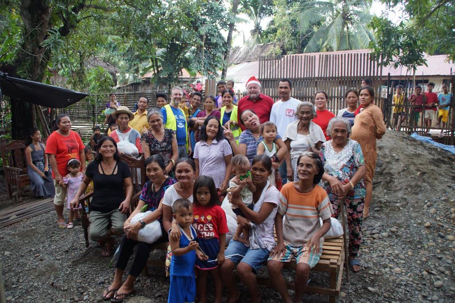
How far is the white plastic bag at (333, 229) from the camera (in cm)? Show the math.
Endpoints: (320, 224), (341, 224)
True span ≈ 22.5 cm
Span in the image = 341 - 320 = 21 px
Focal length ≈ 340 px
Distance = focal length × true span / span in the image = 340 × 22.5 / 21 = 364.3 cm
